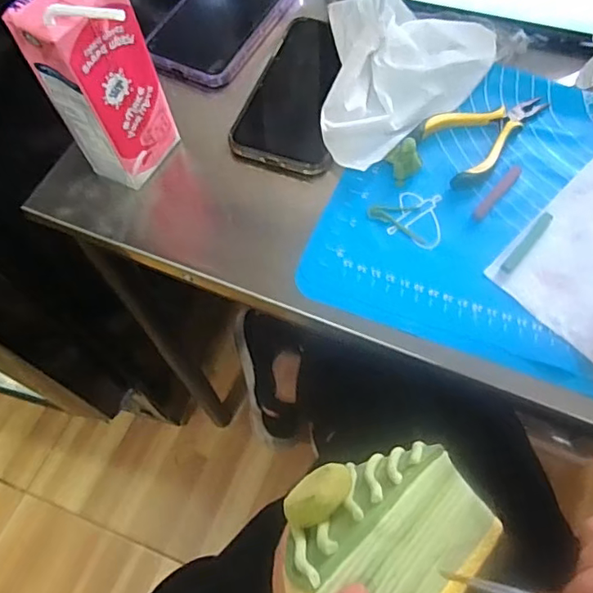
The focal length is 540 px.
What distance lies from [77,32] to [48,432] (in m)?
0.918

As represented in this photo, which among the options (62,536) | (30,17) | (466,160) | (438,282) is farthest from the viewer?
(62,536)

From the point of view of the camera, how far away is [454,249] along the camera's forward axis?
0.368 m

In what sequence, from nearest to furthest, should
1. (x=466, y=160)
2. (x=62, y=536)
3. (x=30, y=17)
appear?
(x=30, y=17) < (x=466, y=160) < (x=62, y=536)

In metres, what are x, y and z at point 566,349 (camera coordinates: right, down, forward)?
(0.173, 0.034, 0.334)

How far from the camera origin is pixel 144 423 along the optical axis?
1.042 meters

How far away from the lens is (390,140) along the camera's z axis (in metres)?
0.394

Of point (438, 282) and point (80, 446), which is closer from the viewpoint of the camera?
point (438, 282)

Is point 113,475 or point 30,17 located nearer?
point 30,17

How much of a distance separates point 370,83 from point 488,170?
0.112 m

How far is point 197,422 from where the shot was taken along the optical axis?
104.3 cm

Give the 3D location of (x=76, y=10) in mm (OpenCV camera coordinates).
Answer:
(-106, -140, 268)

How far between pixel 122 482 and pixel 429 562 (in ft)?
2.948

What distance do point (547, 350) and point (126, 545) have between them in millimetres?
886

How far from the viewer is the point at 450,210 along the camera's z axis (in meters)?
0.381

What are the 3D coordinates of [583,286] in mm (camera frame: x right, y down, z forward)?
(195, -7, 351)

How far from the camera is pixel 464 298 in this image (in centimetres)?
35.4

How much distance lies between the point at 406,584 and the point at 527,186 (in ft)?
0.944

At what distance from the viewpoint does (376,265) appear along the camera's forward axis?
0.365 metres

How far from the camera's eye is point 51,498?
1.021 m

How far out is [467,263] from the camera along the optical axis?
0.363 m

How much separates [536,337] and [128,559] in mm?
881

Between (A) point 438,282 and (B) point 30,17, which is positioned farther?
(A) point 438,282
